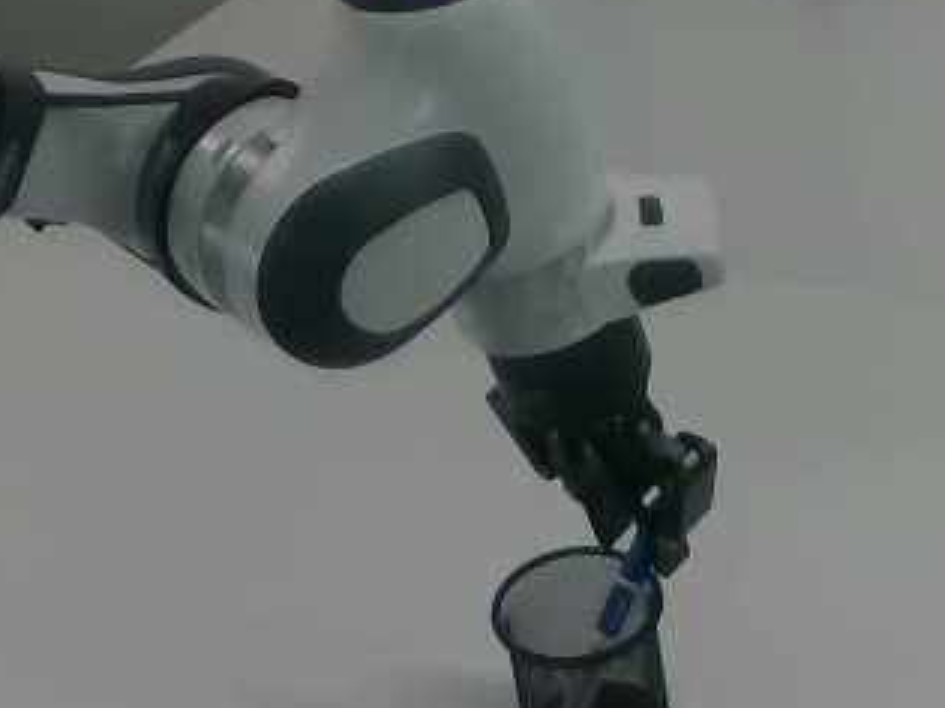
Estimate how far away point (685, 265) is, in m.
0.80
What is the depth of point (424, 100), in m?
0.71
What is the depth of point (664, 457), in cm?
86.0
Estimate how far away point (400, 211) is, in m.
0.70
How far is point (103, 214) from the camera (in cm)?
77.0
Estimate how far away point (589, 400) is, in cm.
83.8
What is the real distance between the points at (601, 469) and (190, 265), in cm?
24.2
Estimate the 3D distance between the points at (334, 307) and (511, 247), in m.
0.10
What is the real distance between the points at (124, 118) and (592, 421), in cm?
25.1
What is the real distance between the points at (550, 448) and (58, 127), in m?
0.30
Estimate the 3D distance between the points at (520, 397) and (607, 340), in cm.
5.2
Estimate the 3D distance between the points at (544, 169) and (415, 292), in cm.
8.1
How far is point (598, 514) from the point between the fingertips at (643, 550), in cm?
3.1
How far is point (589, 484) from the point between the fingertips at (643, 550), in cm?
4.8
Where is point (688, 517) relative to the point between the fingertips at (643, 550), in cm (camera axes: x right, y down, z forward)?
1.9, -2.4, -6.5
